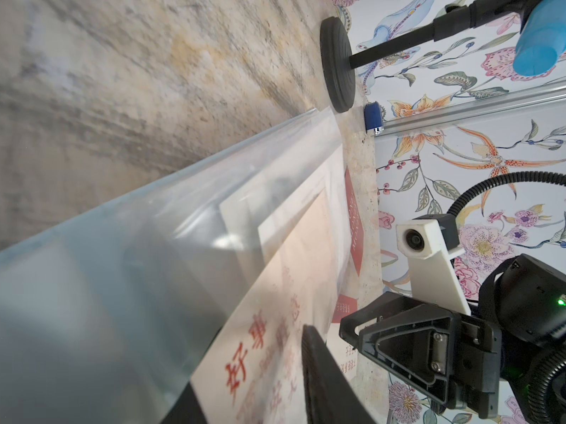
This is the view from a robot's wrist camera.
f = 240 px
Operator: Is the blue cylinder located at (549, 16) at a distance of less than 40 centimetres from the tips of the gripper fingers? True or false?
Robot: True
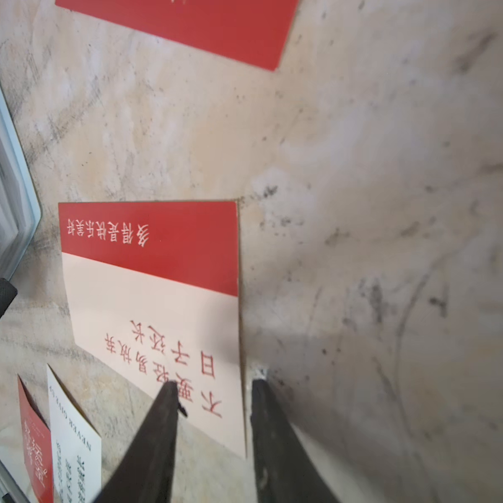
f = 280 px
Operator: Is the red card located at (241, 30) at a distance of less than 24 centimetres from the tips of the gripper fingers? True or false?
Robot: True
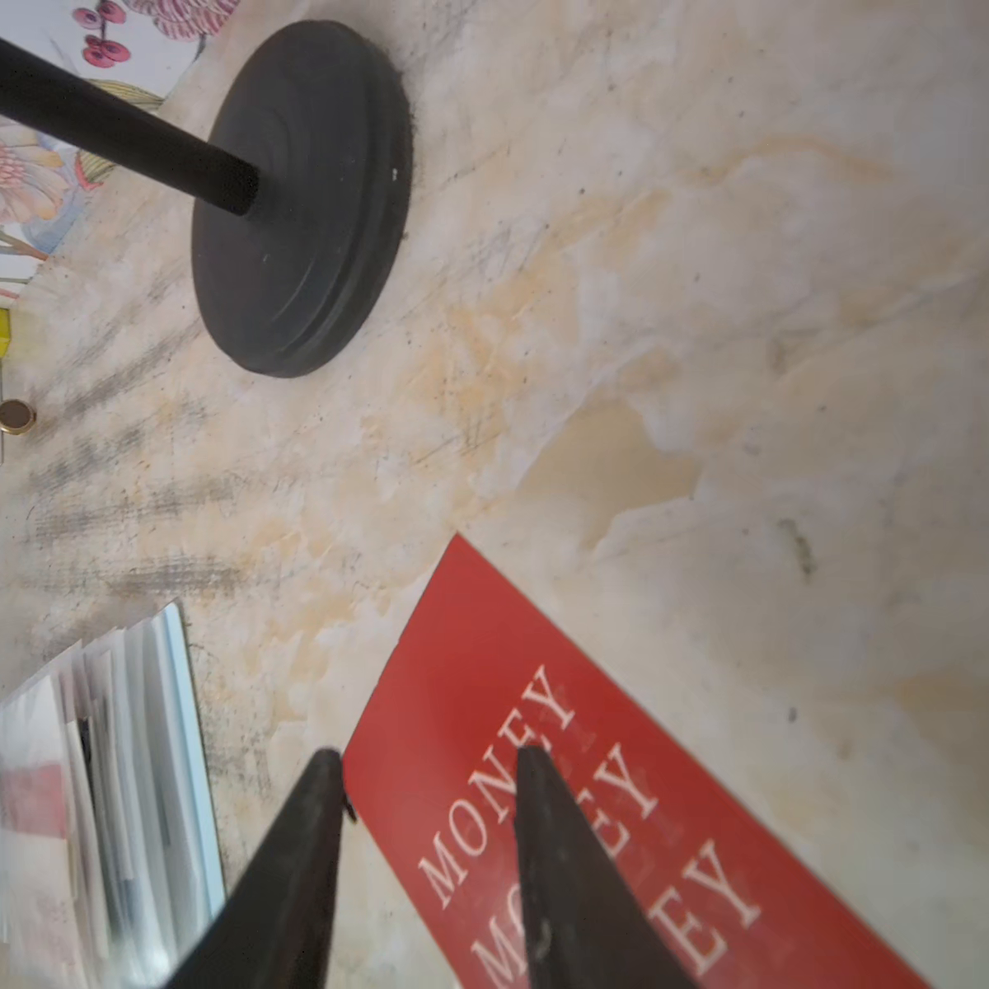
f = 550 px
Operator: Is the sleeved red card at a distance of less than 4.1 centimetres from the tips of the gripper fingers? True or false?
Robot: False
